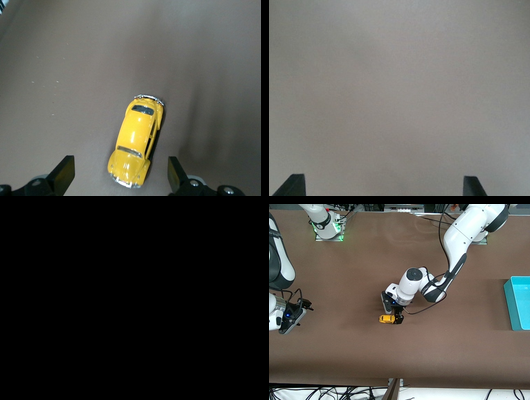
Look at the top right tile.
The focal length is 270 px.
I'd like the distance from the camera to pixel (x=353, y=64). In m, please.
0.366 m
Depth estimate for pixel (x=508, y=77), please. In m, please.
0.341 m
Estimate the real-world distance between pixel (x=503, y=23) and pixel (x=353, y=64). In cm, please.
20.4 cm
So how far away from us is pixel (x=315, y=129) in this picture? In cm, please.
38.5 cm
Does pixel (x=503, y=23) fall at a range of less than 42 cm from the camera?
yep
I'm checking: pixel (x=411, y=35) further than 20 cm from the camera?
yep
